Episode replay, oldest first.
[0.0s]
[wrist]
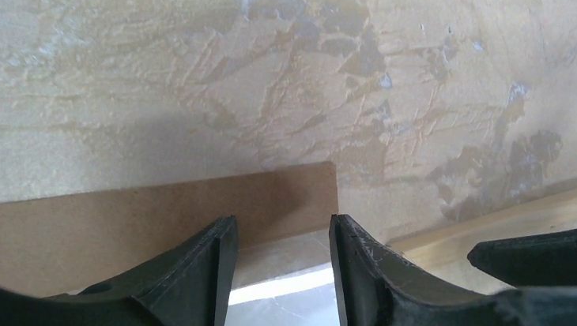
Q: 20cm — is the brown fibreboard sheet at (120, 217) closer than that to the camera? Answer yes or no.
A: yes
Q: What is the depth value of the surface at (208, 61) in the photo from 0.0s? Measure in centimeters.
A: 14.8cm
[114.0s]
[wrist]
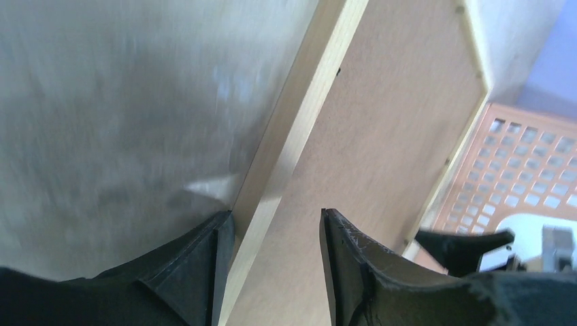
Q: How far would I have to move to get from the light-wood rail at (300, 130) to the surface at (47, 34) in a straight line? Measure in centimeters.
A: 9.7cm
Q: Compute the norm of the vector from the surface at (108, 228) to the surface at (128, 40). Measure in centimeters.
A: 6.7cm
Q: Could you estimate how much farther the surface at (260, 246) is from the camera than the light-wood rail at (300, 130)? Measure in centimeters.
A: 2.6cm
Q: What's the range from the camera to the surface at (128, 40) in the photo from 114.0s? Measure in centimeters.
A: 8.7cm
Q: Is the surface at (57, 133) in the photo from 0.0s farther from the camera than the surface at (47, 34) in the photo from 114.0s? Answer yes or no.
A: yes
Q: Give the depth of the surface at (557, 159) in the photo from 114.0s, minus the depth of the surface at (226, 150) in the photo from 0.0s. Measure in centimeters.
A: 25.1cm
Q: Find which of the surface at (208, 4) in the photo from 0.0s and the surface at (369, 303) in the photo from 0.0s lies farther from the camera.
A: the surface at (208, 4) in the photo from 0.0s
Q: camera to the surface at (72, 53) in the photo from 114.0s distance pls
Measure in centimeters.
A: 7.9cm
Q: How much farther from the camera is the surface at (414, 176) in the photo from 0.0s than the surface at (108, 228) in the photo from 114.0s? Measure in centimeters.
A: 8.7cm
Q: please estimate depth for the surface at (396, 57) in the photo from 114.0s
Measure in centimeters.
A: 19.4cm
